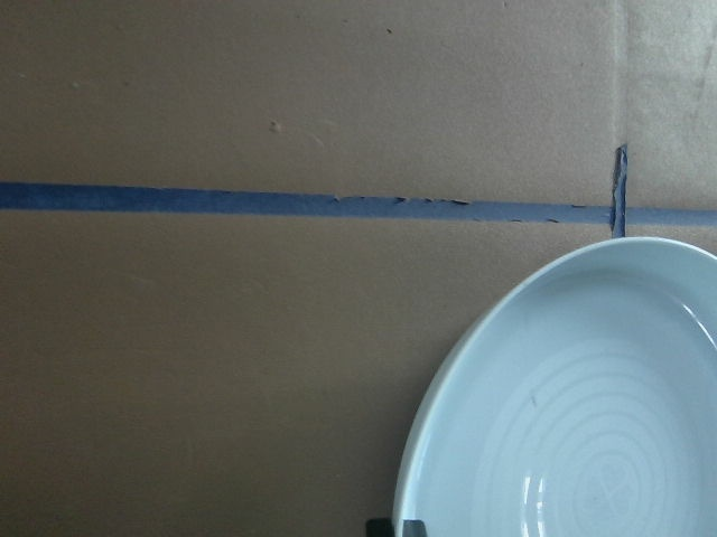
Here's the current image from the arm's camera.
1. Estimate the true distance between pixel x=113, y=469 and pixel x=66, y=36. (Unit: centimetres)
16.0 cm
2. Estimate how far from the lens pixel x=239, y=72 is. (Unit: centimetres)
21.2 cm
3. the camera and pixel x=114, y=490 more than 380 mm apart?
no
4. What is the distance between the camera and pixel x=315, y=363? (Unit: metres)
0.226 m
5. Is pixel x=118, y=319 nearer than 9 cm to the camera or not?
no
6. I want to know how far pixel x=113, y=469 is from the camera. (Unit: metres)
0.198 m
